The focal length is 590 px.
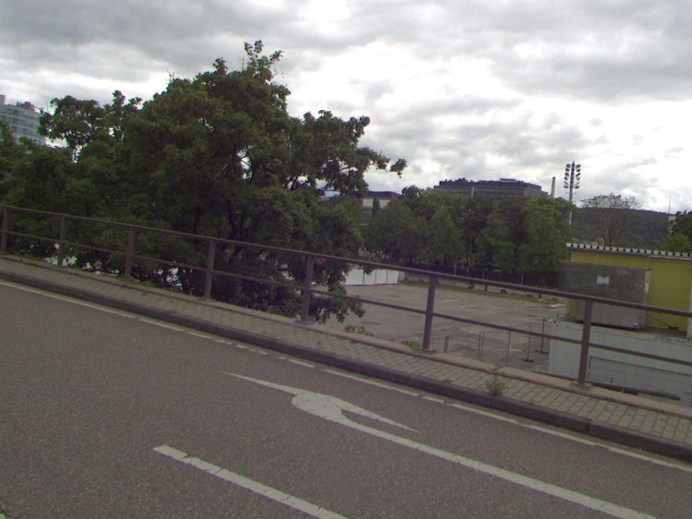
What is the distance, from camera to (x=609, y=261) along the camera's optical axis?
22.9 m

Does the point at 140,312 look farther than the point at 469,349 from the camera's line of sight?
No

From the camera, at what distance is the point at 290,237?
11052 mm

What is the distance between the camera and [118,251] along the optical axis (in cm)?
1196

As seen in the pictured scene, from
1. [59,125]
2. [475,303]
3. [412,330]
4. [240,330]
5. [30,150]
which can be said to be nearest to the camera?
[240,330]

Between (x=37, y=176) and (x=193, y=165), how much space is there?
15.1 feet

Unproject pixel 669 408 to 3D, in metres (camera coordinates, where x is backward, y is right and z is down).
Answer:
(-19.52, 11.08, 4.92)

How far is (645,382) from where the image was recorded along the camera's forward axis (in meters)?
19.9

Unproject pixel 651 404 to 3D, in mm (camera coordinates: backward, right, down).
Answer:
(-19834, 10624, 4852)

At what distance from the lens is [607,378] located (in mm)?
20641

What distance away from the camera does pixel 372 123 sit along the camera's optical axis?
15660 millimetres

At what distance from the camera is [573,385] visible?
20.7m

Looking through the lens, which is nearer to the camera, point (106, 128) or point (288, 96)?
point (288, 96)

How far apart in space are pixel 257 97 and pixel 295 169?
5.92 feet

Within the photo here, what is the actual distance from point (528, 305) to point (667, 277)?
153ft

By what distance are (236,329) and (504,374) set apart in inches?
819

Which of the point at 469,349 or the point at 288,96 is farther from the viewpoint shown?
the point at 469,349

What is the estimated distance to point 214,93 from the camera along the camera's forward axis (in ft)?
40.4

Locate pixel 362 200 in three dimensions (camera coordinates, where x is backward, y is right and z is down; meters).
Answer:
(-17.32, 0.51, -1.66)

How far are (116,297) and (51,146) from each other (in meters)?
5.89

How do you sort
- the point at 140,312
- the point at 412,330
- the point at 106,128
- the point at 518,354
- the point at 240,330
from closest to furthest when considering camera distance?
the point at 240,330 → the point at 140,312 → the point at 106,128 → the point at 518,354 → the point at 412,330

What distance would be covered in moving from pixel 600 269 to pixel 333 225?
511 inches

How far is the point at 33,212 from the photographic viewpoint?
47.2 feet
